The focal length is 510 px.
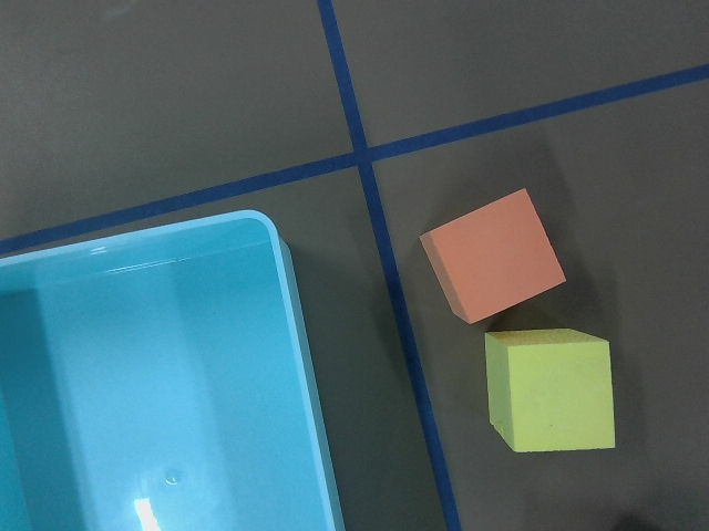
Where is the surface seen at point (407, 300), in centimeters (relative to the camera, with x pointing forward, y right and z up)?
(36.9, 3.8, -2.4)

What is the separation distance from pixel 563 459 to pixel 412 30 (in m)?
0.326

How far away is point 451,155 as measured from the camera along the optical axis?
0.366 meters

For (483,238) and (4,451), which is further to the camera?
(4,451)

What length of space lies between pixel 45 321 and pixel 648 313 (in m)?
0.433

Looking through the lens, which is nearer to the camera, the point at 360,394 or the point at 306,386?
the point at 306,386

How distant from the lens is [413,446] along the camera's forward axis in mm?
371

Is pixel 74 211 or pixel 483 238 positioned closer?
pixel 483 238

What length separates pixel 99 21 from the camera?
1.210 feet

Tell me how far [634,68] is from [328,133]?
22.1 centimetres

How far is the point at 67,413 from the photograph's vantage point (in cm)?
37.3

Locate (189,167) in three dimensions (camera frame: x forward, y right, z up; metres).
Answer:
(0.370, -0.118, 0.072)

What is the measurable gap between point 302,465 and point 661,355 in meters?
0.269

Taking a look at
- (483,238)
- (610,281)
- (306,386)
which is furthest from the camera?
(610,281)

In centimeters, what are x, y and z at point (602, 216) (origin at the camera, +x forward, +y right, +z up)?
(36.5, 17.6, 3.7)

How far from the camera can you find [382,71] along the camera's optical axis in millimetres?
366

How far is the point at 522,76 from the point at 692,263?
0.180 m

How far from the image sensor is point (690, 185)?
14.29 inches

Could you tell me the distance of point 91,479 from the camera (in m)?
0.374

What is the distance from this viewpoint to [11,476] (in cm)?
36.8

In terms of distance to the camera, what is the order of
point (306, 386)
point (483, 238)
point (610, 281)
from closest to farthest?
point (306, 386) → point (483, 238) → point (610, 281)

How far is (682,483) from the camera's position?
14.50 inches

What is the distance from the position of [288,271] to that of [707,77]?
1.064 feet
